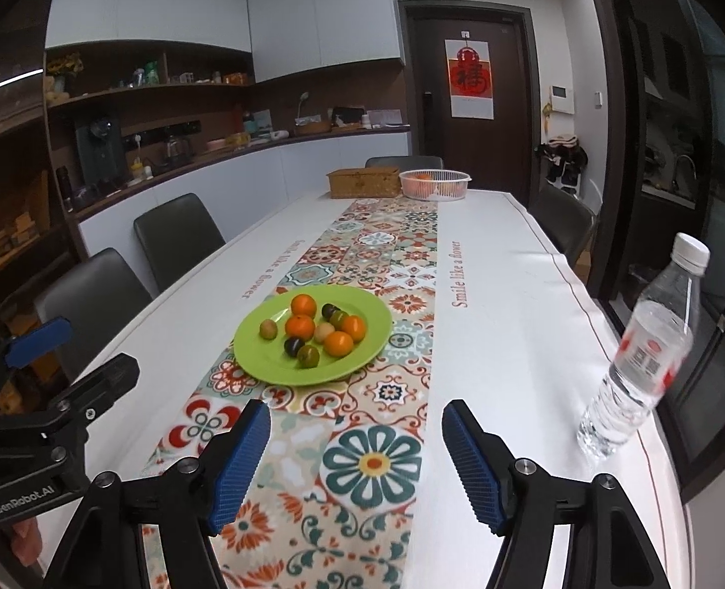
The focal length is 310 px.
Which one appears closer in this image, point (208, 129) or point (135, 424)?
point (135, 424)

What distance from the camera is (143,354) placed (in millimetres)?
427

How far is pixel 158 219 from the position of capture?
100.6cm

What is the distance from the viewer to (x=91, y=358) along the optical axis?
2.085 ft

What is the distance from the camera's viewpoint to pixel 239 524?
0.20m

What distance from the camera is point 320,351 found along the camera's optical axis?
0.39 metres

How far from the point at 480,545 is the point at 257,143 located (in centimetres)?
236.8

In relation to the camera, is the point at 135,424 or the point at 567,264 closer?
the point at 135,424

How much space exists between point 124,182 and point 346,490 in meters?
1.66

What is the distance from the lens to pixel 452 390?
0.33 meters

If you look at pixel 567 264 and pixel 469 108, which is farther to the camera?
pixel 469 108

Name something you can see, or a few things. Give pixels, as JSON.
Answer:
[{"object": "water bottle", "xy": [641, 350]}]

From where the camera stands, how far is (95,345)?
25.90 inches

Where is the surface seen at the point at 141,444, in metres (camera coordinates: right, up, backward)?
(-0.270, -0.177, -0.272)

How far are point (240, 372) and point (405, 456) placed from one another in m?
0.24

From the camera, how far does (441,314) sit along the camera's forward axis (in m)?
0.45

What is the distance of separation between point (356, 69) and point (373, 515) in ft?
7.82

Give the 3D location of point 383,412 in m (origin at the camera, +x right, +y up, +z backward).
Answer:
(0.023, -0.123, -0.308)
